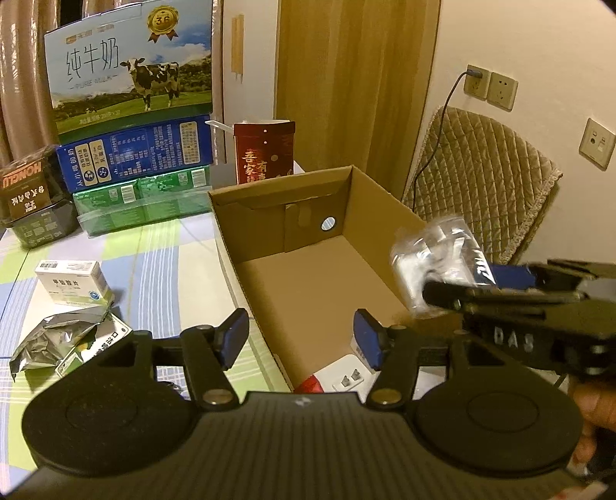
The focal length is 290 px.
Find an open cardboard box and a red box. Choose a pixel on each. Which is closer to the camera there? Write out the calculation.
Open cardboard box: pixel (323, 277), depth ≈ 40.7 cm
Red box: pixel (264, 152), depth ≈ 44.9 cm
Depths: 40.7 < 44.9
Closer: open cardboard box
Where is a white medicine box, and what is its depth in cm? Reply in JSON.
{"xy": [73, 283], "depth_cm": 29.1}
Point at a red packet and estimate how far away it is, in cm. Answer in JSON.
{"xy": [310, 385], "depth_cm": 25.5}
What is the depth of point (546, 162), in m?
0.449
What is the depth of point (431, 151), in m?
0.741
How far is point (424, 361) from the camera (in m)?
0.089
